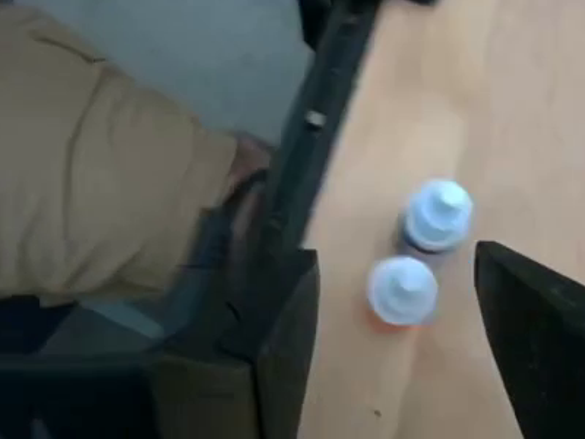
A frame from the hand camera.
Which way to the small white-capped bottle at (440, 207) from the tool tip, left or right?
right
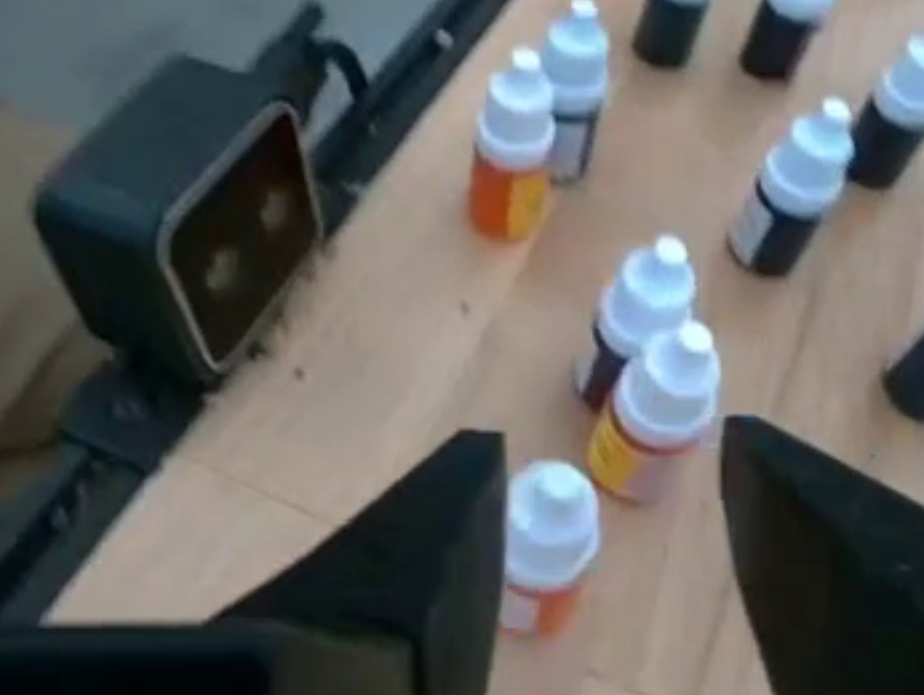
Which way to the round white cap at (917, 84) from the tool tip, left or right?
right
